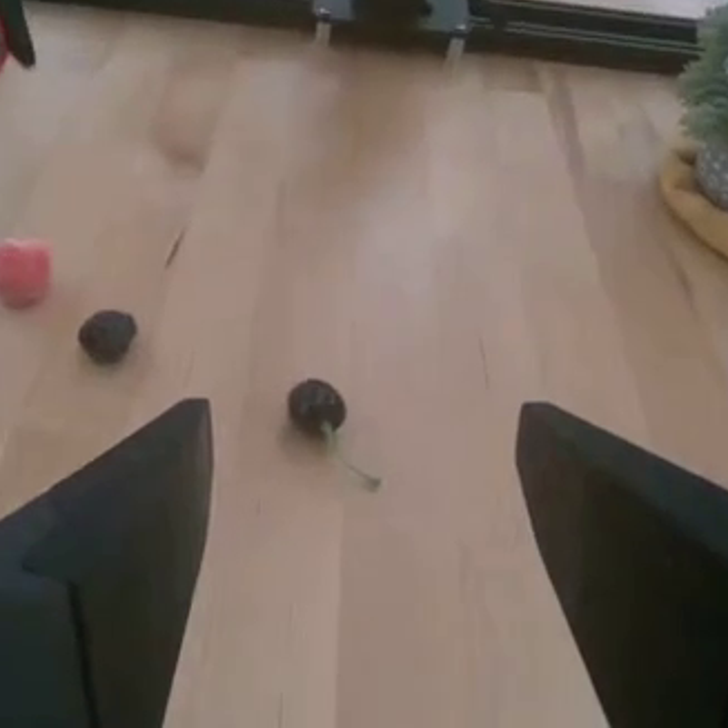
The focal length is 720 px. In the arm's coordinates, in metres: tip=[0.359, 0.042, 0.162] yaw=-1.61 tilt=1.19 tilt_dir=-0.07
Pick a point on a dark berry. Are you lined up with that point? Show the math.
Dark berry: pixel (107, 330)
Spot straight below the gripper: below the picture
Error right in the picture ≈ -0.089 m
Error up in the picture ≈ 0.171 m
Picture right, in the arm's axes = (cos(yaw), sin(yaw)) = (cos(-1.61), sin(-1.61)) = (-0.039, -0.999)
Picture up, in the arm's axes = (-sin(yaw), cos(yaw)) = (0.999, -0.039)
Move = error right × picture right + error up × picture up = -0.089 × (-0.039, -0.999) + 0.171 × (0.999, -0.039) = (0.174, 0.082) m
Goal = tip + move = (0.359, 0.042) + (0.174, 0.082) = (0.533, 0.124) m
Distance to move = √(0.174² + 0.082²) = 0.192 m
Lined up (within 0.02 m)? 0.192 ≥ 0.02, so no
